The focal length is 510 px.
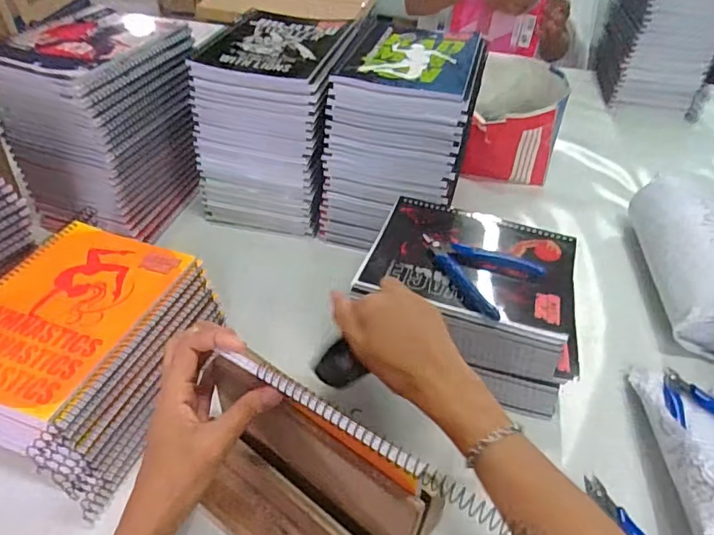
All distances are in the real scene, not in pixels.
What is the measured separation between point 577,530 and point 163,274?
0.399 meters

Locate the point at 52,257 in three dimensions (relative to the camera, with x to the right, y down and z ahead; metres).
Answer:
(-0.298, -0.010, 0.501)

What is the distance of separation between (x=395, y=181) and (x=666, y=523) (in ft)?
1.395

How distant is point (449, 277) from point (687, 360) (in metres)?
0.301

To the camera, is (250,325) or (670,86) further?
(670,86)

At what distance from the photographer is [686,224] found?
598mm

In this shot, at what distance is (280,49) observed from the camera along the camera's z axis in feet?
2.004

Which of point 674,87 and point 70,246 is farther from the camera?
point 674,87

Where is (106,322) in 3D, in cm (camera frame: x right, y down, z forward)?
(-21.9, 4.8, 44.7)

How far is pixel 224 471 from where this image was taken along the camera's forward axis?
45.3 centimetres

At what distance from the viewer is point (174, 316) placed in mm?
485

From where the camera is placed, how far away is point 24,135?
0.615 meters

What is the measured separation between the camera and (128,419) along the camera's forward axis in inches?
17.51

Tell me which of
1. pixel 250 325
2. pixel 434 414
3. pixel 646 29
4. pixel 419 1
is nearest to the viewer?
pixel 434 414

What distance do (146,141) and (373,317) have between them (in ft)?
1.329

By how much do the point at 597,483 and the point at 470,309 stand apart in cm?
19.4

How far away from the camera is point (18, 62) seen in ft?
1.768

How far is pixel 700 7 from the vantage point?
86.4 centimetres

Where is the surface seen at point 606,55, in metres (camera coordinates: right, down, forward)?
(0.508, -0.434, 1.043)

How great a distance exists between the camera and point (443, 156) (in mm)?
570

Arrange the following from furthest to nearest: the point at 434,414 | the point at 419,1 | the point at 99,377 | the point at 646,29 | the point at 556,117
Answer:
the point at 419,1
the point at 646,29
the point at 556,117
the point at 99,377
the point at 434,414

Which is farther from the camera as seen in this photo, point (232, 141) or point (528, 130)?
point (528, 130)

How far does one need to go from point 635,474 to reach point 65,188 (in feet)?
2.366
